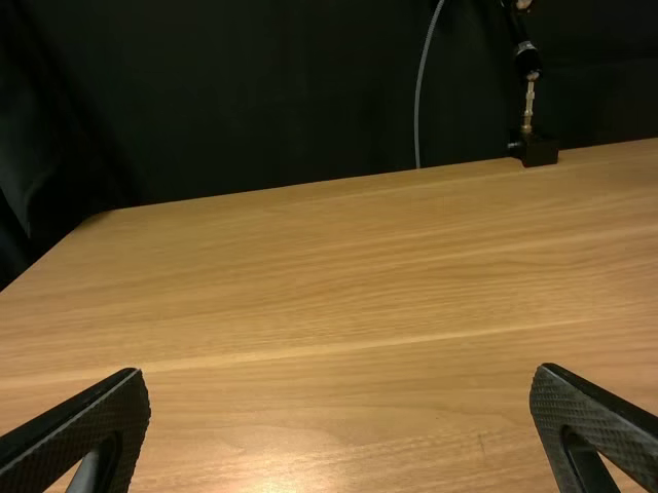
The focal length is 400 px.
Query: Estimate the true distance between the spot at (x=423, y=263) and the spot at (x=617, y=302). Answer in millimeters.
Result: ~160 mm
Query: Compute the depth of the spot at (x=51, y=162) in camera coordinates. Answer in millimeters.
Result: ~568 mm
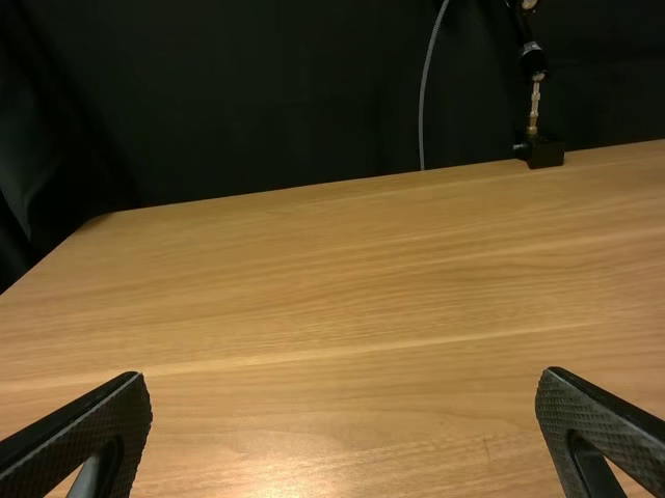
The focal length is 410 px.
Query: Estimate the true distance between the spot at (x=592, y=170) and the spot at (x=318, y=108). Answer in millimeters.
Result: ~399 mm
Query: Compute the depth of the spot at (x=318, y=108) in camera coordinates. Answer in millimeters.
Result: ~642 mm
